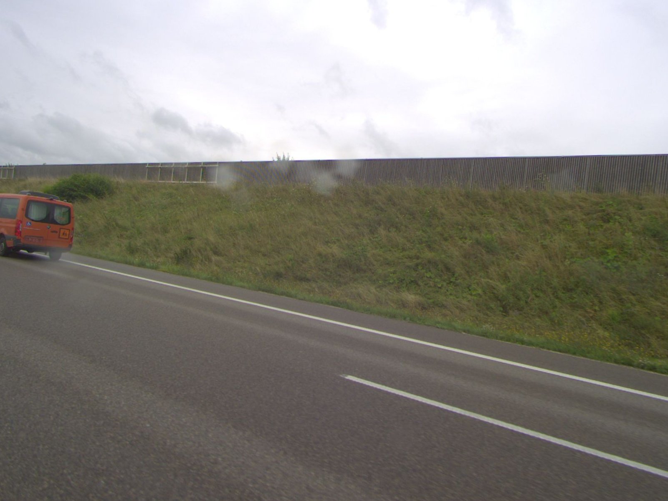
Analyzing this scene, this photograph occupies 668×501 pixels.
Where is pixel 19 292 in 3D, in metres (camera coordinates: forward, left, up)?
(8.60, 6.47, -0.83)

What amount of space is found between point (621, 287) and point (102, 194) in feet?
132

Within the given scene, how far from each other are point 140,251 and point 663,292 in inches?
1056

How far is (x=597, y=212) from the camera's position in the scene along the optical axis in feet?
61.0

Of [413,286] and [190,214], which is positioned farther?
[190,214]

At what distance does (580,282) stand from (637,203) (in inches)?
246

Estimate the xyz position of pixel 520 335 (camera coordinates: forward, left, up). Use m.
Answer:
(11.52, -5.30, -2.31)

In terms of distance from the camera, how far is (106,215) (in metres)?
34.6

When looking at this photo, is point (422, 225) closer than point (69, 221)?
No

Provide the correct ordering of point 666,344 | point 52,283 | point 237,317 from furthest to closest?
point 666,344, point 52,283, point 237,317

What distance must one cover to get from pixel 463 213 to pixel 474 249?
3696 mm

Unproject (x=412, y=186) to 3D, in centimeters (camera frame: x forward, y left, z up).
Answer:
(2503, -480, 373)

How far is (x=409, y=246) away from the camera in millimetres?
19901

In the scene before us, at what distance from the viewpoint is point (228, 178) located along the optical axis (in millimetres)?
35830

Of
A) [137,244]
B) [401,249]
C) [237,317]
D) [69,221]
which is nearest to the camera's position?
[237,317]

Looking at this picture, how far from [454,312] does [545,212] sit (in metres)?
7.68

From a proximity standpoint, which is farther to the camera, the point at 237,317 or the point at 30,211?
the point at 30,211

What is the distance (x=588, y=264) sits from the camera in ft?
50.6

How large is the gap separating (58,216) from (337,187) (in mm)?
16029

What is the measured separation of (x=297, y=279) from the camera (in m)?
20.2

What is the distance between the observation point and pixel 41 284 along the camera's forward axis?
1009cm

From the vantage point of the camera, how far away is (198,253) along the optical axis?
2448 centimetres

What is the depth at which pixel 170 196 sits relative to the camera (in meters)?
35.4
